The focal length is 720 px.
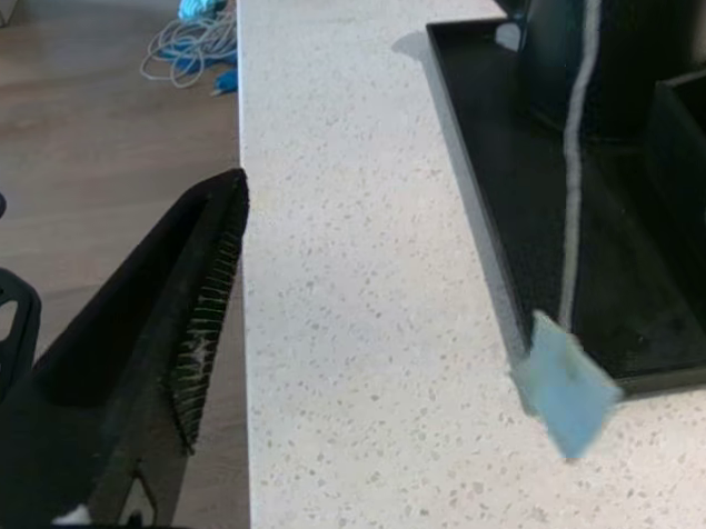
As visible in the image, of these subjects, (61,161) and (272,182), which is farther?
(61,161)

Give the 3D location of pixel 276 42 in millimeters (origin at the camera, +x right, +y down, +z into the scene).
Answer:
(-64, -191, 620)

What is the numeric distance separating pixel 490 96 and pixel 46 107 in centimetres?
189.6

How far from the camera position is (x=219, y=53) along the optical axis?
2.215 metres

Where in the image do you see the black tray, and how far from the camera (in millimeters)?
(490, 185), 467 millimeters

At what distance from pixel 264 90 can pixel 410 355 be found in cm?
27.9

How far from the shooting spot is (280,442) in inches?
14.07

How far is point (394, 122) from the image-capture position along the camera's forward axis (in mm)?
526

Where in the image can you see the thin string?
(590, 38)

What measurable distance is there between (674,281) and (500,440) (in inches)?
5.68

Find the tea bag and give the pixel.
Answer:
[562,383]

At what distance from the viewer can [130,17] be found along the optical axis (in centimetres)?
247.2

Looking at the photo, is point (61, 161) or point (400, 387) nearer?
point (400, 387)

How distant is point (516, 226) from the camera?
439mm

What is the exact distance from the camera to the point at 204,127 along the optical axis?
1.972 meters

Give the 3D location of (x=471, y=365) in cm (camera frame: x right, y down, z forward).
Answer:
(6.3, 5.2, 37.6)

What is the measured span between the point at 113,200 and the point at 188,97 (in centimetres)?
44.1

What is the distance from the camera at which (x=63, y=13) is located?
2.540 meters

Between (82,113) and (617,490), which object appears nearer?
(617,490)

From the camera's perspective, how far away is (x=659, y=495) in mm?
317
